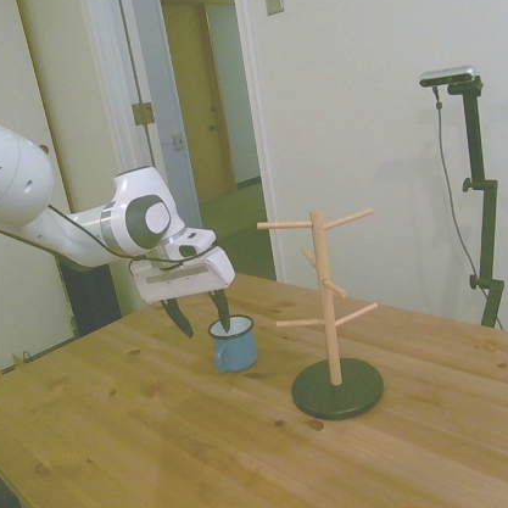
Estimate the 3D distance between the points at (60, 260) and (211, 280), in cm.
25.2
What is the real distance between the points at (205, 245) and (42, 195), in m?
0.317
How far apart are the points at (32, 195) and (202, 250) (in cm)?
32.5
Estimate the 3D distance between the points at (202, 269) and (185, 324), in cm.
14.7
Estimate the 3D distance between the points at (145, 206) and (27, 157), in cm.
22.6
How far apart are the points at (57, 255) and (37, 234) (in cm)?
7.4
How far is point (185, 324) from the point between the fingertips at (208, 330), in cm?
4.8
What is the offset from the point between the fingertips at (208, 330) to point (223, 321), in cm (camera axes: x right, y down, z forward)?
3.4, -2.6, -3.4
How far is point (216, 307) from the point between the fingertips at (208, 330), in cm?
7.1
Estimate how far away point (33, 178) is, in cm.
56.2
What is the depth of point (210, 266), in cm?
86.7
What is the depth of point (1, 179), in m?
0.532
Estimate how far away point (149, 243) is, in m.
0.765
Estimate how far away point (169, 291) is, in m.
0.916
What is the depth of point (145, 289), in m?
0.929
